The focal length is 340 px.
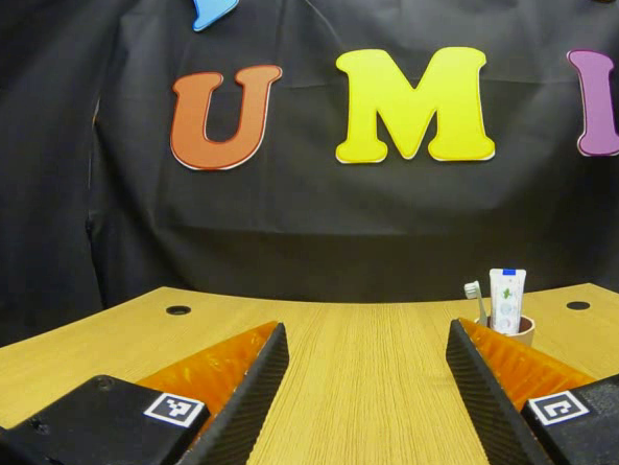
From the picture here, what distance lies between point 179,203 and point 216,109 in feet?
0.803

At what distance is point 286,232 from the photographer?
2.157ft

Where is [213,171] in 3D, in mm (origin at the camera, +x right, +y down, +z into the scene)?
(-206, -138, 676)

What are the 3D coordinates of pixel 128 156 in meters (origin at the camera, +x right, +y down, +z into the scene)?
(-0.439, -0.184, 0.696)

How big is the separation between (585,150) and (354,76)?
503mm

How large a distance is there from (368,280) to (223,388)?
0.565 m

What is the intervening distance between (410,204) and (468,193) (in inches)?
4.49

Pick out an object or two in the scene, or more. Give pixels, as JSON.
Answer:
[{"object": "toothpaste", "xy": [508, 301]}]

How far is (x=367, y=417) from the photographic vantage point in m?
0.315

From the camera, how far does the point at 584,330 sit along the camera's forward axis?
37.1cm

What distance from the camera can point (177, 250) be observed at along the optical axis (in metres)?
0.719

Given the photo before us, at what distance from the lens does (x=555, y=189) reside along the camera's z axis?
0.534 m

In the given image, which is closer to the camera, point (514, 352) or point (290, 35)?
point (514, 352)

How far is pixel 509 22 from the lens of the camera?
18.90 inches

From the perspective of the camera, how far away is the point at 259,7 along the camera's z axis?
62.0cm

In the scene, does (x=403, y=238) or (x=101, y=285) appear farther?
(x=101, y=285)

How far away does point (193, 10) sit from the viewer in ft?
2.195

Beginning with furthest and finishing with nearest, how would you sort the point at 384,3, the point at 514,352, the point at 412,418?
the point at 384,3, the point at 412,418, the point at 514,352
